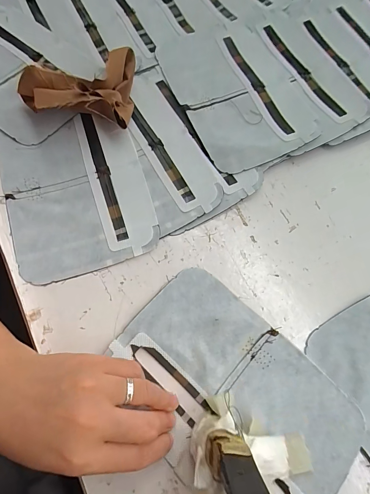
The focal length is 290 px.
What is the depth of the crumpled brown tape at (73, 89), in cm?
29.5
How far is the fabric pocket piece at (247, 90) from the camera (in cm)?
32.5
